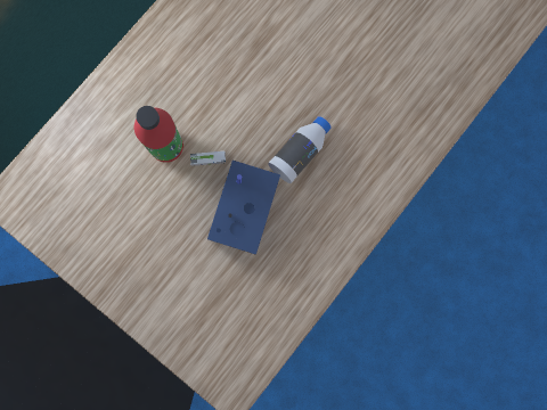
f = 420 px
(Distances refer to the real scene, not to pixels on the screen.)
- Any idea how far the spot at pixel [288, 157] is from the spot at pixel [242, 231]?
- about 5.6 in
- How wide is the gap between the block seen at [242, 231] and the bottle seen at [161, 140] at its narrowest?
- about 3.6 in
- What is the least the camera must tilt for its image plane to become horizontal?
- about 8 deg
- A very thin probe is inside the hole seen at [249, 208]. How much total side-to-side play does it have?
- about 0.7 in
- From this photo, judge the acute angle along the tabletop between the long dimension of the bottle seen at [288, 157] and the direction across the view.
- about 49 deg
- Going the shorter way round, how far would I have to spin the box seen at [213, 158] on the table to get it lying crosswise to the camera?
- about 6 deg
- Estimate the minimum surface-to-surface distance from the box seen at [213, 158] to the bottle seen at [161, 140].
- about 0.6 in
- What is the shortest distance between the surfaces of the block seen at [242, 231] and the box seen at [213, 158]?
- about 0.5 in
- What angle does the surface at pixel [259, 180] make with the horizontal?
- about 0 deg
